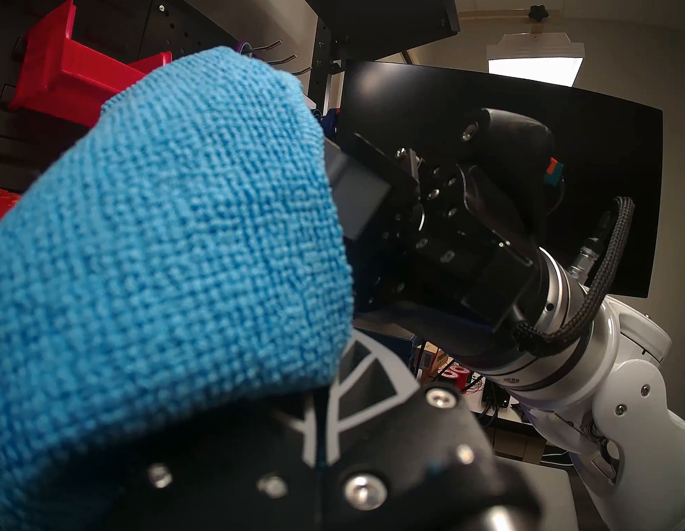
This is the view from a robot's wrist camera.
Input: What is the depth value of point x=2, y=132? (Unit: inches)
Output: 9.6in
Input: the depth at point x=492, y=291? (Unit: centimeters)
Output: 8.4cm
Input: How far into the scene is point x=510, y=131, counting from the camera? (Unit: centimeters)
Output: 14.0cm
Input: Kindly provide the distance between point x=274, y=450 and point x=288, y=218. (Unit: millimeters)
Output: 47mm
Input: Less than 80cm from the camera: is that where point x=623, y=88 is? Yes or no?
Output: no
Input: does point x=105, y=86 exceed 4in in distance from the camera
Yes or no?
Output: yes
